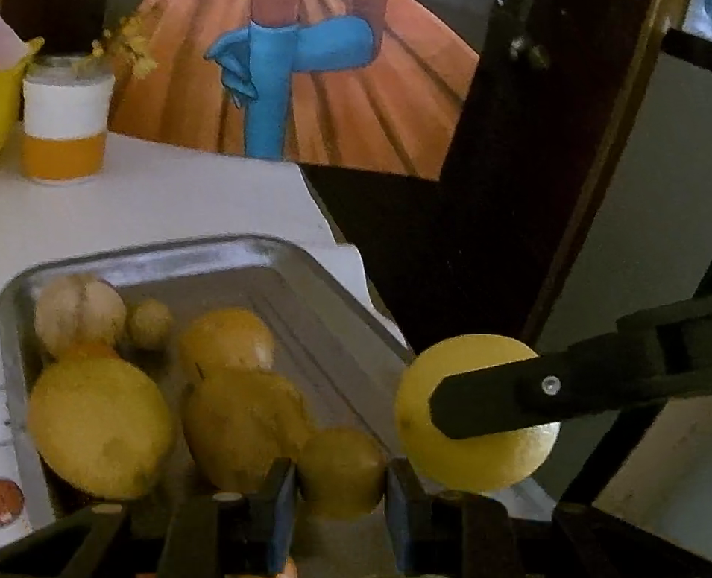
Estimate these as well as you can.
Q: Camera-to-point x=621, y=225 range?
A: 733 mm
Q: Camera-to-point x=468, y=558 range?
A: 77 mm
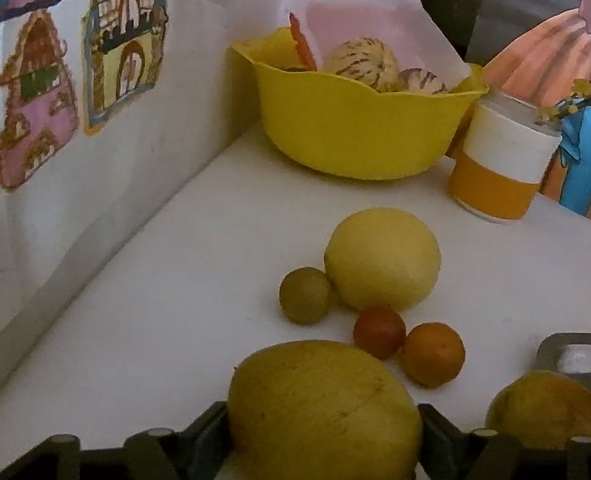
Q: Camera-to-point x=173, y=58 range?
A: 238 mm
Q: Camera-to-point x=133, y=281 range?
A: 217 mm
